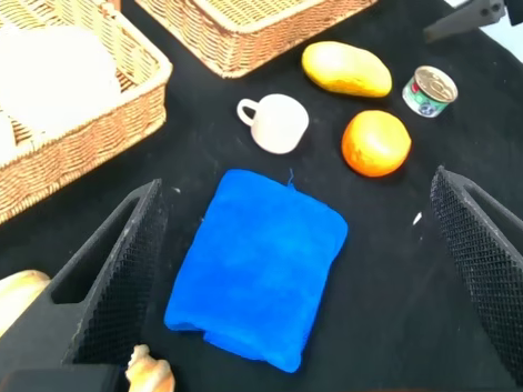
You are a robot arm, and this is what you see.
Query: Please check if the cloth at (259,267)'s width goes beyond 70 millimetres. (yes/no)
Result: Yes.
Query: Depth of the cloth at (259,267) from the viewer? (Unit: millimetres) Number only.
Result: 287
